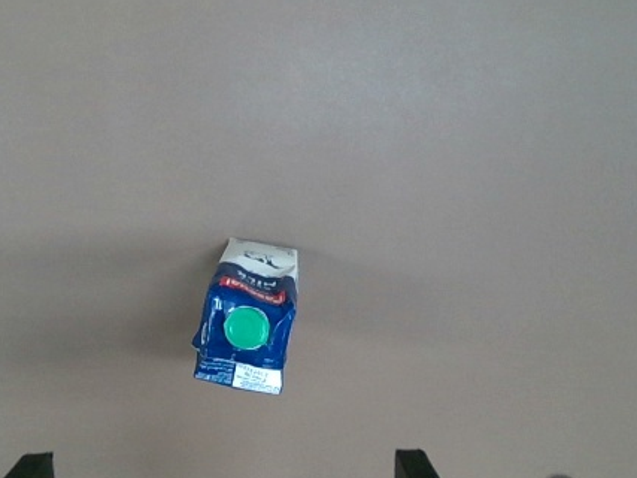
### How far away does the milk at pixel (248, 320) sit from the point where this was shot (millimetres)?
432 millimetres

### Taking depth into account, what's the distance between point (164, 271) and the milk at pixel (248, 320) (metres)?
0.23 metres

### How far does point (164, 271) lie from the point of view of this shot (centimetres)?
63 centimetres

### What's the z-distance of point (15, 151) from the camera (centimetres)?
59 centimetres

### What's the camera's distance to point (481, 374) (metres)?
0.67 metres

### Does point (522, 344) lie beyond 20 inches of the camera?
Yep

